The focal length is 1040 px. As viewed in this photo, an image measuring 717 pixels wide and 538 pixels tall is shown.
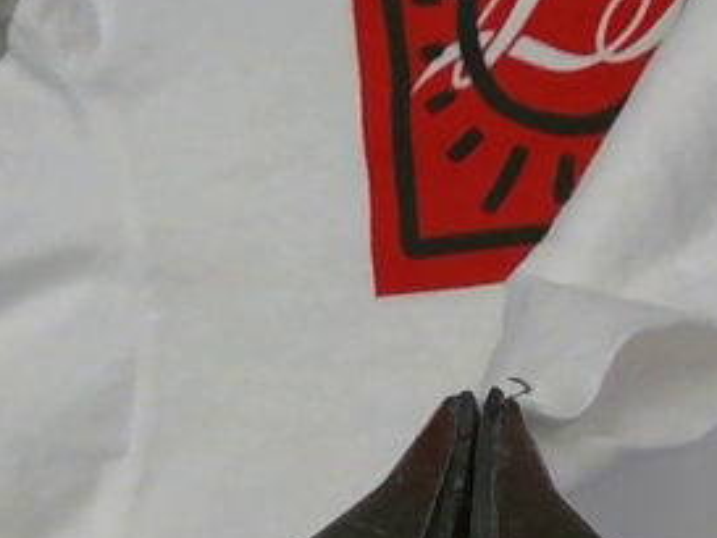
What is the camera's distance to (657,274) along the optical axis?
0.689ft

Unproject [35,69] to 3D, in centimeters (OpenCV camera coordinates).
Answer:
(-11.5, -7.2, 39.7)

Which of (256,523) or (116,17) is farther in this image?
(116,17)

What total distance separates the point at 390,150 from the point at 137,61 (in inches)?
3.94

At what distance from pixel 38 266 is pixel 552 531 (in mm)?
321

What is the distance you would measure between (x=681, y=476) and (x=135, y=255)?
0.200 m

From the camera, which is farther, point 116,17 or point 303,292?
point 116,17

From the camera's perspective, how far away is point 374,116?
35.6cm

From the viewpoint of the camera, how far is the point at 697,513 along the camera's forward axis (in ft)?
0.991

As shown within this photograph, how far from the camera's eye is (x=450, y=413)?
0.445ft

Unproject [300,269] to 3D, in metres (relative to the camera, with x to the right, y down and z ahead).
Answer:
(-0.018, 0.000, 0.354)

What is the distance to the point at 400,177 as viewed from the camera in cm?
34.9

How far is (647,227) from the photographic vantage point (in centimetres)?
21.2

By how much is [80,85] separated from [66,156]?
2.6 cm

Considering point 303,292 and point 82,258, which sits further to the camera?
point 82,258

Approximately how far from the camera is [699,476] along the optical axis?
0.988 ft

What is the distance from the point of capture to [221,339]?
0.359 metres

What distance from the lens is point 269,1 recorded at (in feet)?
1.233

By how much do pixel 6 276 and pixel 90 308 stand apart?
35 millimetres

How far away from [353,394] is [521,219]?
3.13 inches

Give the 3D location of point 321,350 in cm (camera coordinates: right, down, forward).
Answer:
(-1.1, 2.7, 34.7)
